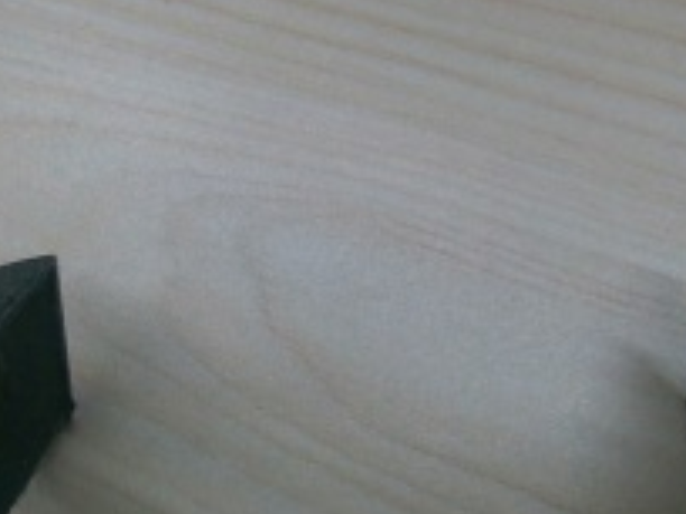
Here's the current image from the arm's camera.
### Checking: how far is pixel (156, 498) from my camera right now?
3.7 in

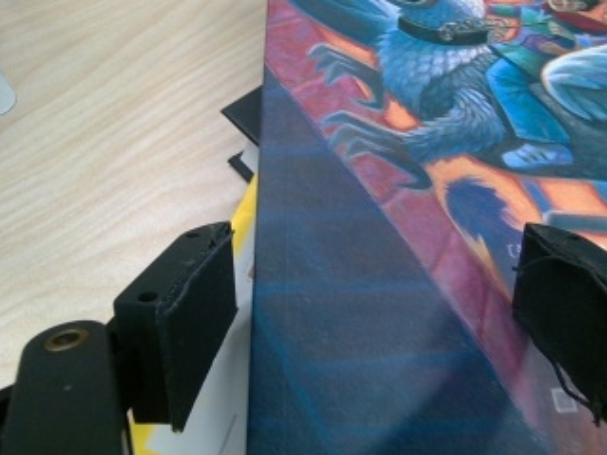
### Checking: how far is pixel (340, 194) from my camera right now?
4.2 in

